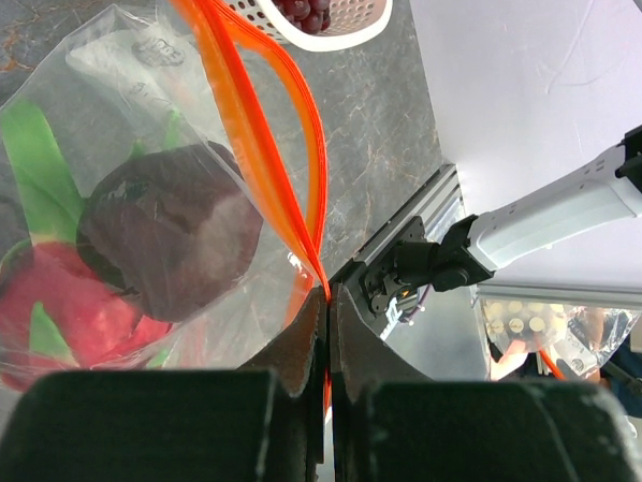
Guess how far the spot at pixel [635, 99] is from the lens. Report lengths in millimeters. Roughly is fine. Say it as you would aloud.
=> six hundred seventeen millimetres
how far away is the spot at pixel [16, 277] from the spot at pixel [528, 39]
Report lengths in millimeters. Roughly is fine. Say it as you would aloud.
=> seven hundred forty-one millimetres
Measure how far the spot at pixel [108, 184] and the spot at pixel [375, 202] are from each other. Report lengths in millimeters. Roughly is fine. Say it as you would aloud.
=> three hundred seventy-three millimetres
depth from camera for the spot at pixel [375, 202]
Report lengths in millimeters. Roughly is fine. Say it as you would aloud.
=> six hundred six millimetres
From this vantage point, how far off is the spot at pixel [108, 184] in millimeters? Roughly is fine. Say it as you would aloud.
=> three hundred seventeen millimetres
